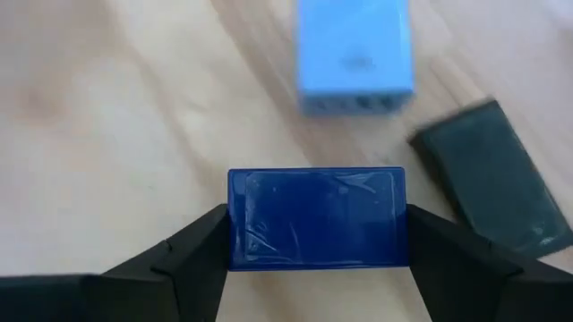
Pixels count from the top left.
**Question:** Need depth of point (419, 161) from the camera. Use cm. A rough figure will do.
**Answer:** The camera depth at point (419, 161) is 13 cm.

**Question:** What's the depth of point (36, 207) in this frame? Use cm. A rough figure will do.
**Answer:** From where the picture was taken, point (36, 207) is about 14 cm away.

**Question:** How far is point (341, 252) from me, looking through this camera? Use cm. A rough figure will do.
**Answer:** The camera sees point (341, 252) at a depth of 10 cm.

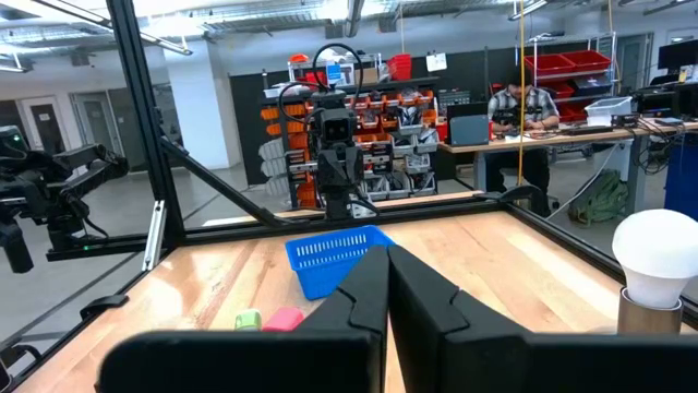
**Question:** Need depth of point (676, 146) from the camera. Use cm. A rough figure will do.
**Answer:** The camera depth at point (676, 146) is 238 cm.

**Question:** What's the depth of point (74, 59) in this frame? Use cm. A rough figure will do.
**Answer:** From where the picture was taken, point (74, 59) is about 427 cm away.

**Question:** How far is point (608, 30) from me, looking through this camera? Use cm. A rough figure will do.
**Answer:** The camera sees point (608, 30) at a depth of 400 cm.

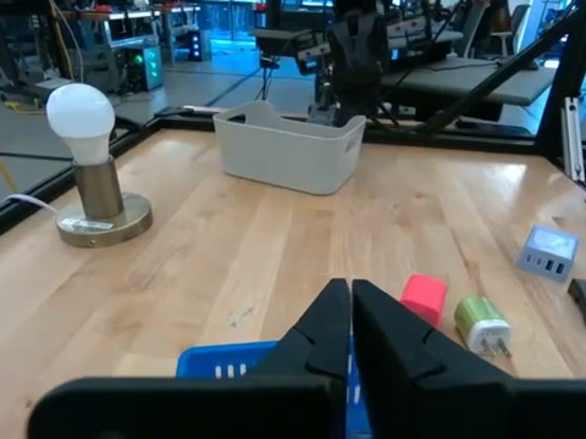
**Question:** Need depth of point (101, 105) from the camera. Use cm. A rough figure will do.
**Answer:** The camera depth at point (101, 105) is 39 cm.

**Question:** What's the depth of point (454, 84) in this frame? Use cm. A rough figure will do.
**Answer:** From where the picture was taken, point (454, 84) is about 93 cm away.

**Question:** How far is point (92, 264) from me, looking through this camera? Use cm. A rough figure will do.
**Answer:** The camera sees point (92, 264) at a depth of 39 cm.

